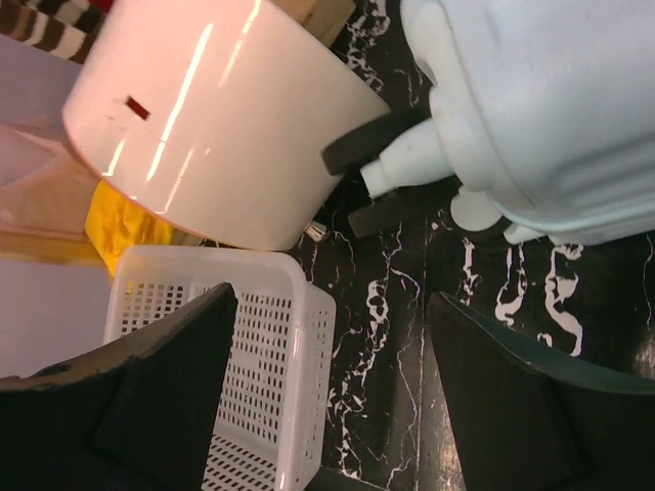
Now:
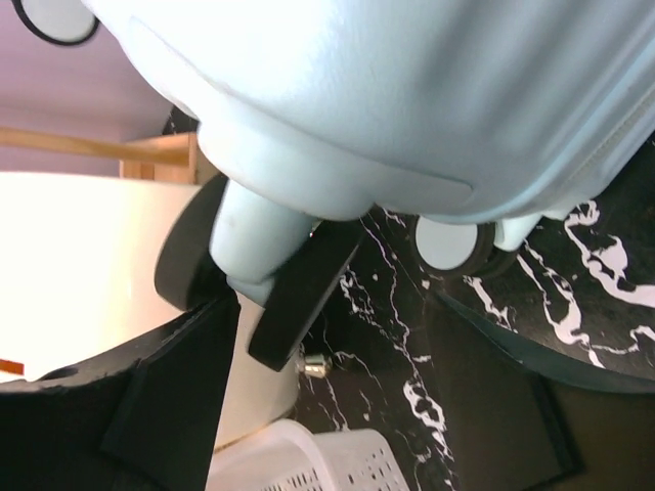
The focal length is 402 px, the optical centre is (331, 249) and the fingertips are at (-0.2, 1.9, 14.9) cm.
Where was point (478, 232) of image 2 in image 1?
[499, 220]
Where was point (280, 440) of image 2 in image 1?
[279, 268]
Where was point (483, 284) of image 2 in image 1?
[473, 251]
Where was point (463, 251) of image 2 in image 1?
[480, 224]
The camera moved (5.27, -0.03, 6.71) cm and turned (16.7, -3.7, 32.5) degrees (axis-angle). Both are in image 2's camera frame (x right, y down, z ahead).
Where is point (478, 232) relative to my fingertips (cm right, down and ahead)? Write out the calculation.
In image 1: (499, 220)
Lens distortion: small
Without the rotation = (499, 220) rotated by (-16.7, 3.7, -32.5) degrees = (516, 237)
Parallax in x = 516 - 478 = 38 px
Pixels from centre = 516 - 331 = 185 px
Depth = (focal length × move right - pixels from centre × move ahead) / parallax = (402 × 5.27 - 185 × 6.71) / 38 = (2118.54 - 1241.35) / 38 = 877.19 / 38 = 23.1 cm
Right of the camera = (x - centre x) × depth / focal length = (478 - 331) × 23.1 / 402 = 8.4 cm
Down from the camera = (y - centre y) × depth / focal length = (232 - 249) × 23.1 / 402 = -1.0 cm
From the fingertips = (right, down, depth) - fingertips = (8.4, -1.0, 23.1) - (-0.2, 1.9, 14.9) = (8.6, -2.9, 8.2) cm
Between the fingers? no
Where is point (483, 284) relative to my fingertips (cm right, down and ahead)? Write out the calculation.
In image 1: (473, 251)
Lens distortion: small
Without the rotation = (473, 251) rotated by (-16.7, 3.7, -32.5) degrees = (515, 277)
Parallax in x = 515 - 483 = 32 px
Pixels from centre = 515 - 331 = 184 px
Depth = (focal length × move right - pixels from centre × move ahead) / parallax = (402 × 5.27 - 184 × 6.71) / 32 = (2118.54 - 1234.64) / 32 = 883.9 / 32 = 27.6 cm
Right of the camera = (x - centre x) × depth / focal length = (483 - 331) × 27.6 / 402 = 10.4 cm
Down from the camera = (y - centre y) × depth / focal length = (284 - 249) × 27.6 / 402 = 2.4 cm
From the fingertips = (right, down, depth) - fingertips = (10.4, 2.4, 27.6) - (-0.2, 1.9, 14.9) = (10.6, 0.5, 12.7) cm
Between the fingers? no
